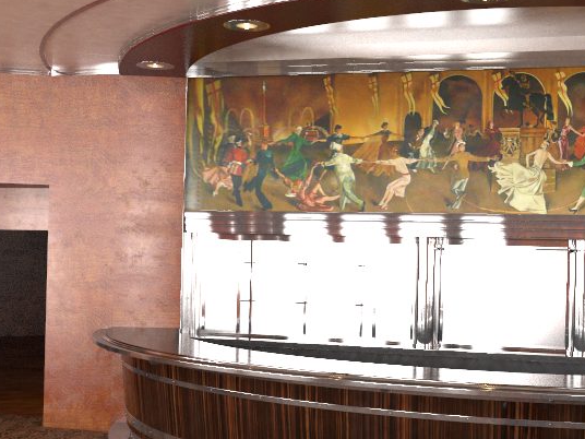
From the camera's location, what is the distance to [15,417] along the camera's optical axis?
33.5 feet

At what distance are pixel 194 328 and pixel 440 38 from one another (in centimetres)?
373

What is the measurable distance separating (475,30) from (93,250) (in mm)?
4236

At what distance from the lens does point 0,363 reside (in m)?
15.6

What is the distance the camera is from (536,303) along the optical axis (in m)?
8.94

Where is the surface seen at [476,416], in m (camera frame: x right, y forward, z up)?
(1.14, 5.95, -1.22)

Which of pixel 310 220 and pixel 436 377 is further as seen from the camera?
pixel 310 220

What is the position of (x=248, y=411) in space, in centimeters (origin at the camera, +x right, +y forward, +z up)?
(-31, 672, -134)

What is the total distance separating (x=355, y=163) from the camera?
9.25 m

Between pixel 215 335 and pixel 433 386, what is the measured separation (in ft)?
13.5

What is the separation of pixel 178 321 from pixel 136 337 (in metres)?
1.30

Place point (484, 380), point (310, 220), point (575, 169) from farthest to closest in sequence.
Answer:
point (310, 220), point (575, 169), point (484, 380)

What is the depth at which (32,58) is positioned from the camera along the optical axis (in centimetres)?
926

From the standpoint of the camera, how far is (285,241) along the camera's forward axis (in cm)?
962

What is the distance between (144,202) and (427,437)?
453 cm

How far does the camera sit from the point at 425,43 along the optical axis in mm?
9062

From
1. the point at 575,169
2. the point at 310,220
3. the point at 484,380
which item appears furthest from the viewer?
the point at 310,220

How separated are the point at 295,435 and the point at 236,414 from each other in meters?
0.53

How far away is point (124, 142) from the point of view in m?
9.64

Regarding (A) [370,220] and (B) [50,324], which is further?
(B) [50,324]

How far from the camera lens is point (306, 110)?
942 centimetres

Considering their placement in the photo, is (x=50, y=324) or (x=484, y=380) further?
(x=50, y=324)

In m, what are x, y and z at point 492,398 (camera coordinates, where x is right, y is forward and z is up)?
(1.23, 5.92, -1.10)
